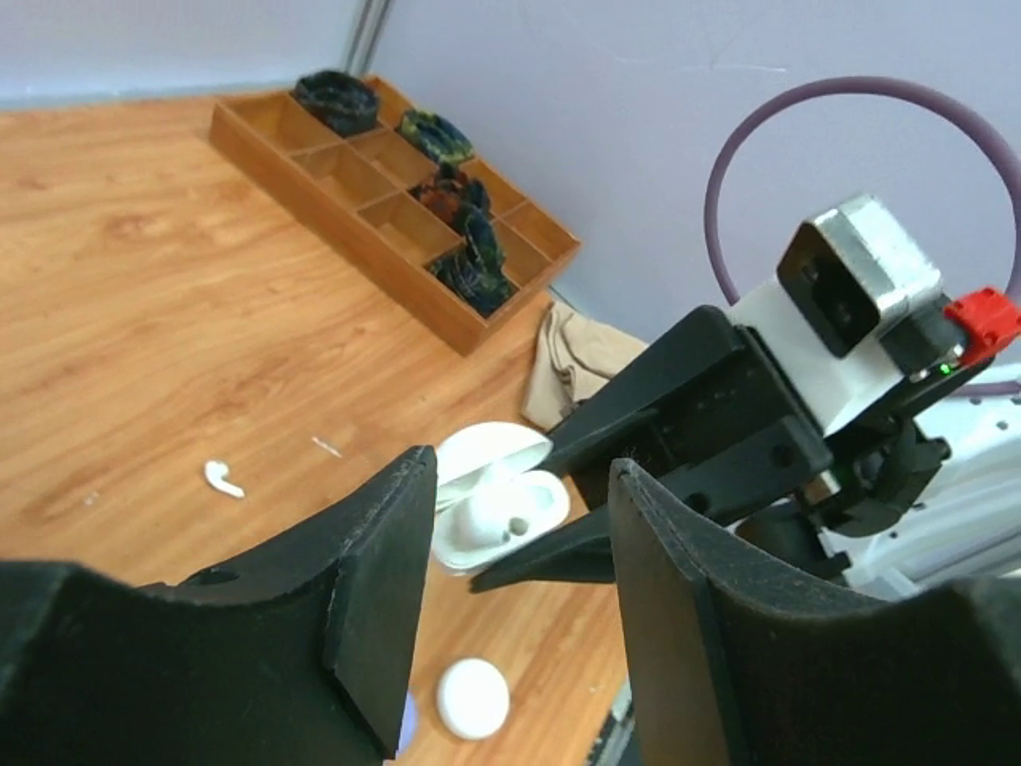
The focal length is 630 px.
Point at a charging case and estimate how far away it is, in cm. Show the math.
Location: (498, 503)
Edges: (458, 431), (517, 548)
Size in the image = √((517 - 458)² + (548 - 431)²) = 131 px
Real size ≈ 4.2 cm
Distance = focal length · real size / size in the image = 630 · 4.2 / 131 = 20.2 cm
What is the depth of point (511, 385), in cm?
63.6
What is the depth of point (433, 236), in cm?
66.6
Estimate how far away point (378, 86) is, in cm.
79.1
